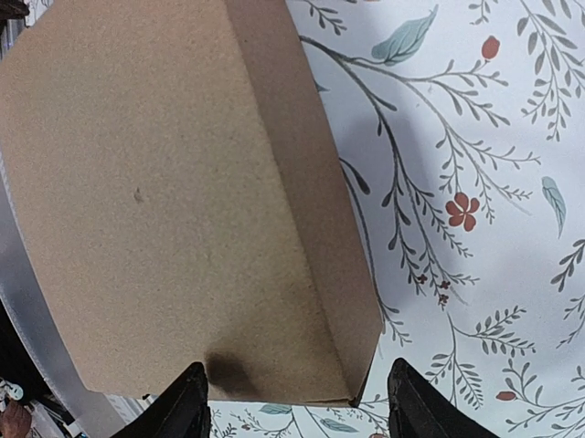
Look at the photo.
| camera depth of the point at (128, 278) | 0.092 metres. |
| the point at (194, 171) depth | 0.075 metres. |
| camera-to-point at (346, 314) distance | 0.085 metres. |
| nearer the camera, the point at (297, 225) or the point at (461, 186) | The point at (297, 225). |
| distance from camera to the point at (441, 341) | 0.121 metres. |
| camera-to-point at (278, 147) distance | 0.071 metres. |
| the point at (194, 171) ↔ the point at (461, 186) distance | 0.091 metres. |
